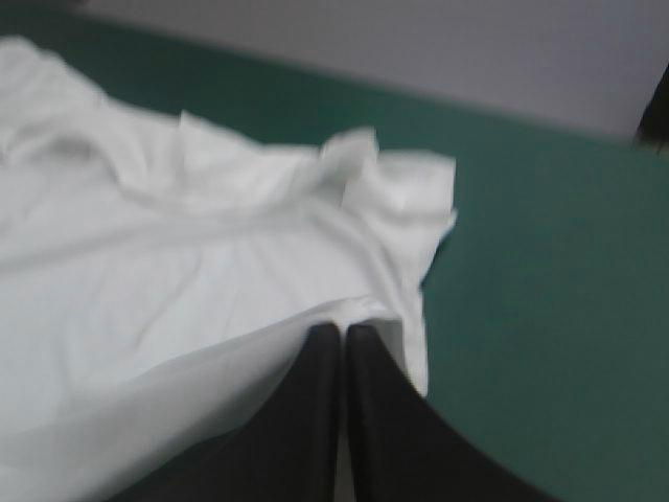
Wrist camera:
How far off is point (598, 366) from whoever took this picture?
38.4 cm
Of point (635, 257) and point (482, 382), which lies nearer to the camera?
Point (482, 382)
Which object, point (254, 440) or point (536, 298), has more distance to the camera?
Point (536, 298)
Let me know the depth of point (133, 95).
54.6 cm
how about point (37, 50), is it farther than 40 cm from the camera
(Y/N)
Y
